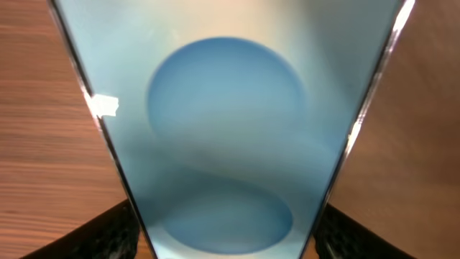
fingers to the phone how far Answer: 5.6 centimetres
